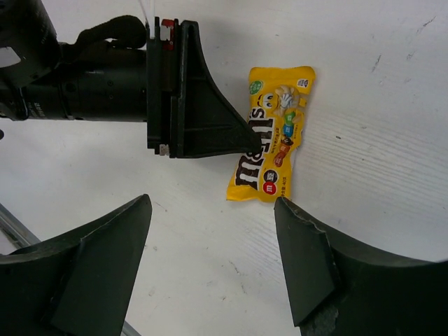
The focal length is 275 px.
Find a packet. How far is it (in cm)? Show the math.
Pixel: (274, 140)
Edge pixels: (259, 199), (283, 68)
Span in pixels = √((283 − 259)² + (199 − 68)²) = 133 px
True span ≈ 12.2 cm
Distance = focal length × true span / span in pixels = 275 × 12.2 / 133 = 25.2 cm
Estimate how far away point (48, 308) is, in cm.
6.5
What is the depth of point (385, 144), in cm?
22.6
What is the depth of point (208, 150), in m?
0.235
